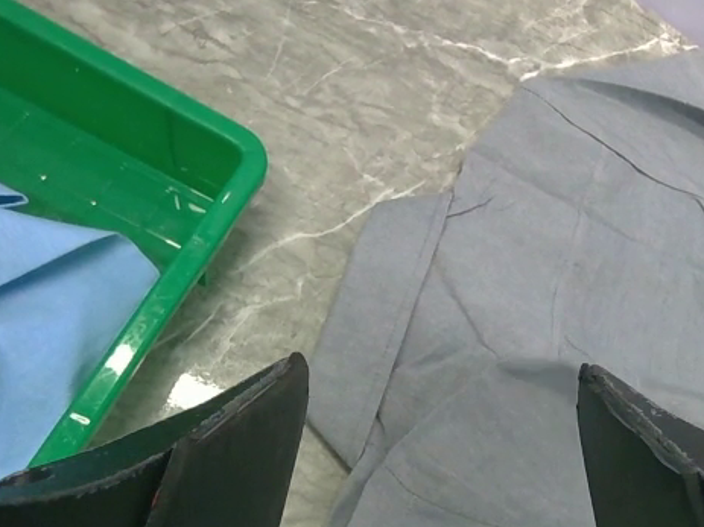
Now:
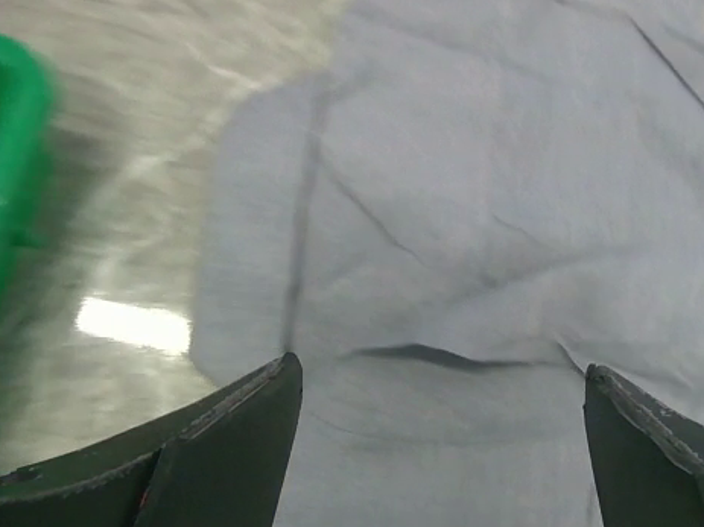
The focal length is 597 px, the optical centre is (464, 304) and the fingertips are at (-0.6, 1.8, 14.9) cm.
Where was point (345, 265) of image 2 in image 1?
[441, 352]
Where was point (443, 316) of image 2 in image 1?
[510, 413]
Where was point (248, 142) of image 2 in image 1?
[385, 237]
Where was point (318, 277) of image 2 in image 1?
[417, 357]
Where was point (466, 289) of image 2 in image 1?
[533, 393]
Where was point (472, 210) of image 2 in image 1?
[549, 328]
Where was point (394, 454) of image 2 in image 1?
[449, 525]
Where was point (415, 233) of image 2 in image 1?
[500, 338]
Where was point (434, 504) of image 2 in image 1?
out of view
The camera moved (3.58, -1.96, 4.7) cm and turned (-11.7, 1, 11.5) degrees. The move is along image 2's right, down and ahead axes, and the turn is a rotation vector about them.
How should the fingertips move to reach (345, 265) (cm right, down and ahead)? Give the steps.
Same point in image 1: (441, 352)
Lens distortion: small
Corrected for the turn = (441, 352) rotated by (11.7, -1, -11.5) degrees = (428, 235)
Parallax in x = 428 - 345 = 83 px
Pixels from centre = 428 - 464 = -36 px
Depth = (focal length · move right - pixels from centre · move ahead) / parallax = (597 · 3.58 - (-36) · 4.7) / 83 = (2137.26 - (-169.2)) / 83 = 2306.46 / 83 = 27.8 cm
Right of the camera = (x - centre x) · depth / focal length = (345 - 464) · 27.8 / 597 = -5.5 cm
Down from the camera = (y - centre y) · depth / focal length = (265 - 304) · 27.8 / 597 = -1.8 cm
Offset = (right, down, depth) - fingertips = (-5.5, -1.8, 27.8) - (-0.6, 1.8, 14.9) = (-4.9, -3.6, 12.9) cm
Is that point where the fingertips would close? no
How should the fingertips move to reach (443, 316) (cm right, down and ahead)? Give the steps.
Same point in image 1: (510, 413)
Lens distortion: small
Corrected for the turn = (510, 413) rotated by (11.7, -1, -11.5) degrees = (507, 281)
Parallax in x = 507 - 443 = 64 px
Pixels from centre = 507 - 464 = 43 px
Depth = (focal length · move right - pixels from centre · move ahead) / parallax = (597 · 3.58 - 43 · 4.7) / 64 = (2137.26 - 202.1) / 64 = 1935.16 / 64 = 30.2 cm
Right of the camera = (x - centre x) · depth / focal length = (443 - 464) · 30.2 / 597 = -1.1 cm
Down from the camera = (y - centre y) · depth / focal length = (316 - 304) · 30.2 / 597 = 0.6 cm
Offset = (right, down, depth) - fingertips = (-1.1, 0.6, 30.2) - (-0.6, 1.8, 14.9) = (-0.5, -1.2, 15.3) cm
Is that point where the fingertips would close? no
